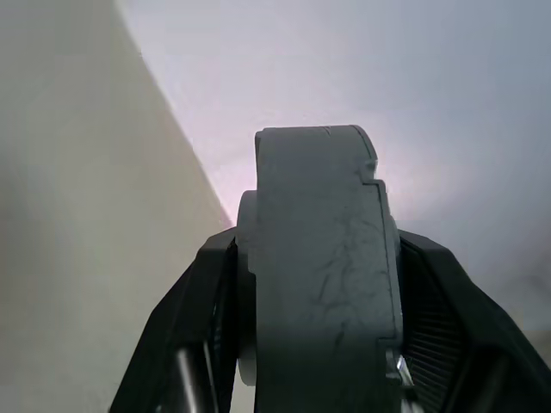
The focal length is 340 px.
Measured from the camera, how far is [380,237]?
71 mm

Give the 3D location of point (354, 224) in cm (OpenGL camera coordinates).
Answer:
(1.7, -0.3, -7.2)

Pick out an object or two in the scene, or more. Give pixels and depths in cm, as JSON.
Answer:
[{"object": "housing", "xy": [318, 274], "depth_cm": 6.9}]

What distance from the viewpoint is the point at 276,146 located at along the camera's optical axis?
8.6 cm

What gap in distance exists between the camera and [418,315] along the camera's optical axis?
0.237 ft

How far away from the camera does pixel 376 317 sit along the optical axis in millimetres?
65

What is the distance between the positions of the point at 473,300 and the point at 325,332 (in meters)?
0.028

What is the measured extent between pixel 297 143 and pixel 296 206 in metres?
0.021

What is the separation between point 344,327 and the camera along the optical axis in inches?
2.56

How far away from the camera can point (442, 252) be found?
0.247 ft

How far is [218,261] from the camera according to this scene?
0.075 m

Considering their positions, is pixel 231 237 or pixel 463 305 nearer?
pixel 463 305

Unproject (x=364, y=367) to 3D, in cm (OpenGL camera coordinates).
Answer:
(1.6, -2.9, -6.2)

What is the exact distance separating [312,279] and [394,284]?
0.052ft

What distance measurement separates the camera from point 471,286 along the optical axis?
0.218 feet

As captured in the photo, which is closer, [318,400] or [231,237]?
[318,400]
